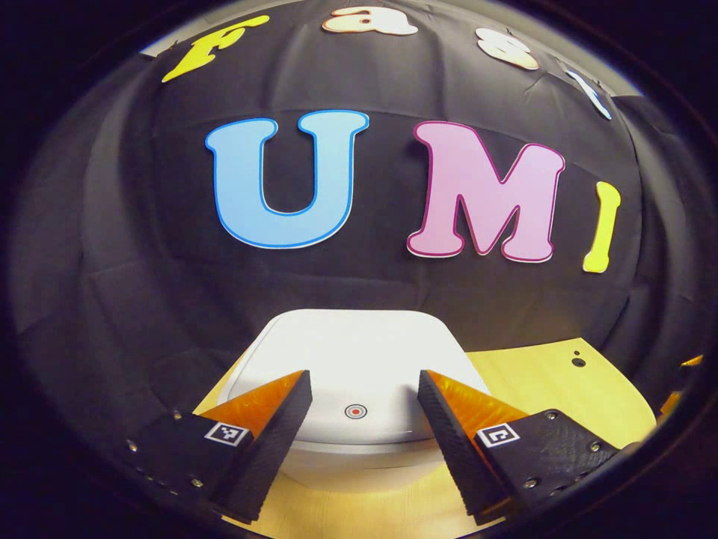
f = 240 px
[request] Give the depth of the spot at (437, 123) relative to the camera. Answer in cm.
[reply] ~37.5 centimetres
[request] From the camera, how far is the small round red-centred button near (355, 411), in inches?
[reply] ~5.6 inches
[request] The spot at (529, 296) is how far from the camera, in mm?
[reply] ~493 millimetres
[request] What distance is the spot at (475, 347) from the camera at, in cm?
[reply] ~57.5 centimetres
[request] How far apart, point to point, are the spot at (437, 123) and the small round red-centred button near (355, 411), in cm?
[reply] ~52.6 centimetres
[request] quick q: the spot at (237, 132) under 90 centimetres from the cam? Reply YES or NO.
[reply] YES
